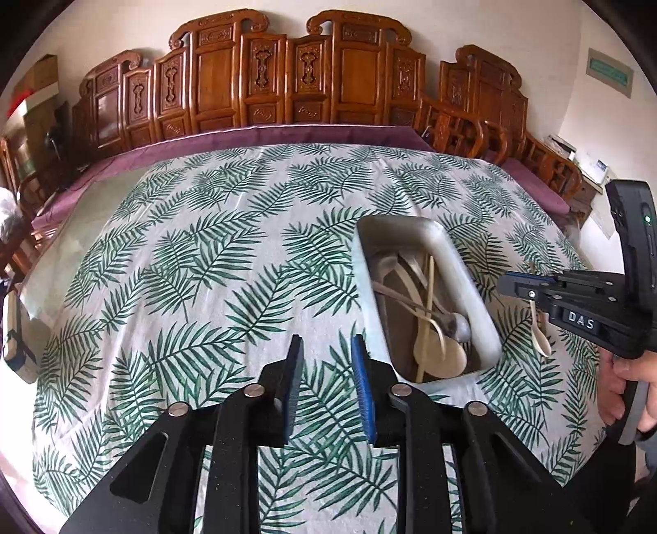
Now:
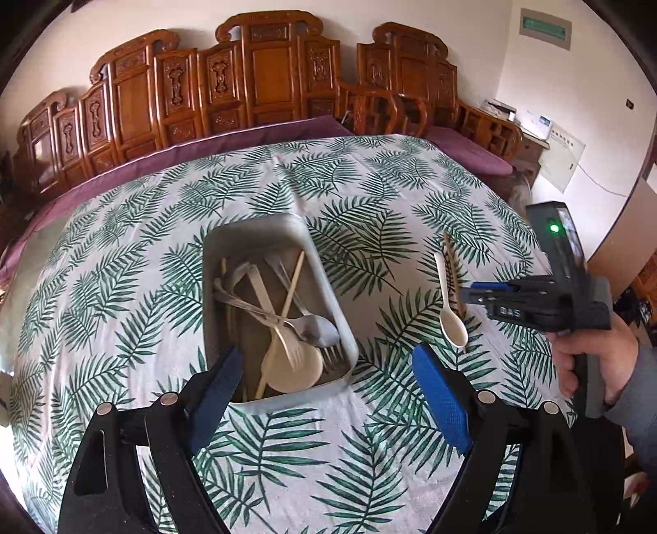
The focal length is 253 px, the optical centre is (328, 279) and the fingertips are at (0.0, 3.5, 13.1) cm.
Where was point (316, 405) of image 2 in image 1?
[449, 392]
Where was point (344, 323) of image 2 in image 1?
[489, 325]
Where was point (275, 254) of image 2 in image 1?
[409, 253]
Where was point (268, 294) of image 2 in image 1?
[416, 289]
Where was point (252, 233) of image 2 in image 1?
[394, 230]
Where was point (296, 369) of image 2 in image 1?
[443, 358]
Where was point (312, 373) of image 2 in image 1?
[459, 362]
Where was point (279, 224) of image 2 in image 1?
[417, 227]
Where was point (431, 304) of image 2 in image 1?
[524, 320]
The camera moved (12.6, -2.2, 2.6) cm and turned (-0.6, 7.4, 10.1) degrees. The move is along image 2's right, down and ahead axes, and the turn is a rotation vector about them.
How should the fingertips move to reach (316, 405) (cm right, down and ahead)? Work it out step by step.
Same point in image 1: (449, 392)
Lens distortion: too large to triangulate
Depth by eye ≈ 21.2 cm
Right of the camera ≈ -1.0 cm
Down from the camera ≈ 11.5 cm
From the fingertips = (right, down, depth) - fingertips = (-1.0, 11.5, 21.2) - (0.0, 3.5, 13.1) = (-1.0, 8.0, 8.1) cm
Between the fingers? no
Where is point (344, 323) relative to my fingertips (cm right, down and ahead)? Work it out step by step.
Same point in image 1: (489, 325)
Lens distortion: too large to triangulate
Depth by eye ≈ 21.1 cm
Right of the camera = (x - centre x) * depth / focal length = (344 - 328) * 21.1 / 253 = 1.3 cm
Down from the camera = (y - centre y) * depth / focal length = (323 - 279) * 21.1 / 253 = 3.7 cm
From the fingertips = (right, down, depth) - fingertips = (1.3, 3.7, 21.1) - (0.0, 3.5, 13.1) = (1.3, 0.2, 8.0) cm
Between the fingers? no
